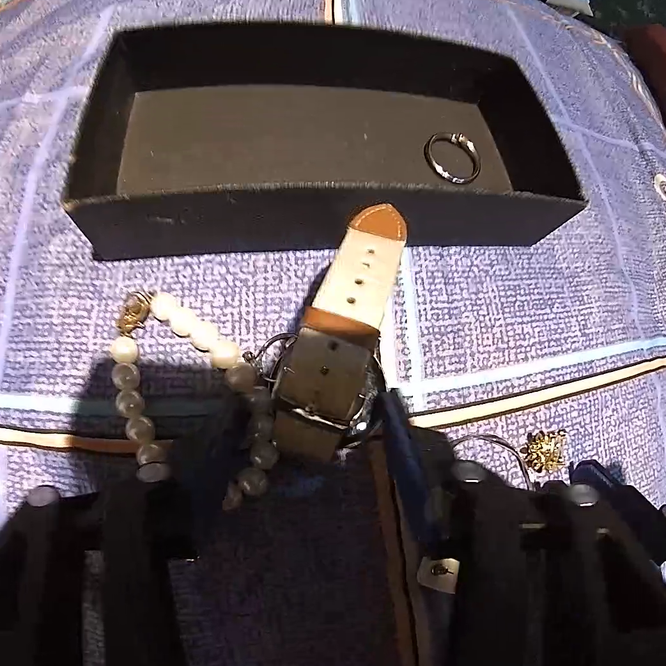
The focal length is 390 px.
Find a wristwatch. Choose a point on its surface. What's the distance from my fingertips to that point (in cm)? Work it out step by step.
Where the fingertips would meet: at (313, 398), depth: about 13.1 cm
Wristwatch: at (323, 372), depth: about 10.0 cm
Forward = object depth - fingertip depth = 10.0 - 13.1 = -3.1 cm
Right of the fingertips: about 0.2 cm
Down from the fingertips: about -1.5 cm
Distance = sqrt(forward^2 + right^2 + down^2) = sqrt((-3.1)^2 + 0.2^2 + (-1.5)^2) = 3.4 cm
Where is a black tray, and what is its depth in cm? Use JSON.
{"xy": [234, 136], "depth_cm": 16.4}
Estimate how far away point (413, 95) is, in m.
0.191
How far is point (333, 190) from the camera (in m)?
0.116
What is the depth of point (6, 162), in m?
0.138
